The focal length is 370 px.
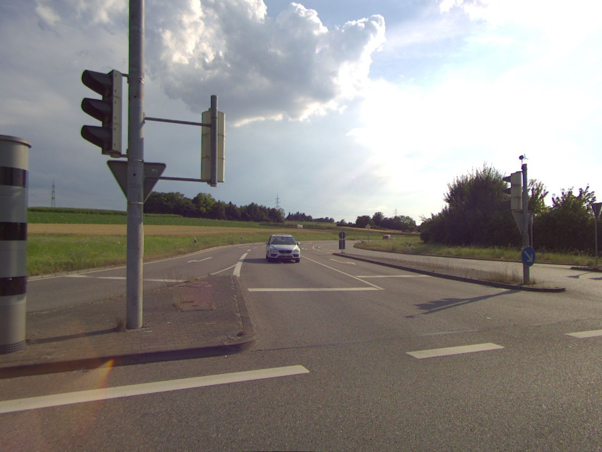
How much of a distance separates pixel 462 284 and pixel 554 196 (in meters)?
30.5

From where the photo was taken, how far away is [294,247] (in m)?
20.5

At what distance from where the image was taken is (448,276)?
1317cm

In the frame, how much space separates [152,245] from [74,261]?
11406 millimetres

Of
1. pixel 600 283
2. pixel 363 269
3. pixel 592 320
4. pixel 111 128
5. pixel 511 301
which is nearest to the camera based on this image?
pixel 111 128

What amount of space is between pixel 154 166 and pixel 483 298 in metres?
7.85

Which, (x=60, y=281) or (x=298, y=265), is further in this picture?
(x=298, y=265)

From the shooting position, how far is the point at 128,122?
5.24 m

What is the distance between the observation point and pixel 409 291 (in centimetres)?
971

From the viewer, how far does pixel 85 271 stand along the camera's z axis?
12690 mm

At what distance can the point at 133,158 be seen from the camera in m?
5.25

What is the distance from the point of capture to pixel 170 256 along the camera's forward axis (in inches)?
805

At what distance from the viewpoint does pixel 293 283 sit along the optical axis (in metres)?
10.6

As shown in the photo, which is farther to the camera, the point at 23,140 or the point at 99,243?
the point at 99,243

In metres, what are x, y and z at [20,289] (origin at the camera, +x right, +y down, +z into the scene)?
(-3.39, 0.74, 4.32)

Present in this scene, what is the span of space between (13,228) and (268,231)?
6582 cm

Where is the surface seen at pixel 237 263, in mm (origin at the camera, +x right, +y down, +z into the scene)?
(-2857, 1636, 16621)

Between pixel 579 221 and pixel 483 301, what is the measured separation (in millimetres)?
30332

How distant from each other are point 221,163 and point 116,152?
159 cm

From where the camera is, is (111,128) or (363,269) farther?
(363,269)

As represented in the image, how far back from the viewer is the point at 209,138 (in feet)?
19.0

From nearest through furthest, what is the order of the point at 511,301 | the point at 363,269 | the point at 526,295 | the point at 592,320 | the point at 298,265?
the point at 592,320 < the point at 511,301 < the point at 526,295 < the point at 363,269 < the point at 298,265

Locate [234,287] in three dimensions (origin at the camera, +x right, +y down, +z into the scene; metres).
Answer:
(-1.61, 1.44, 8.93)
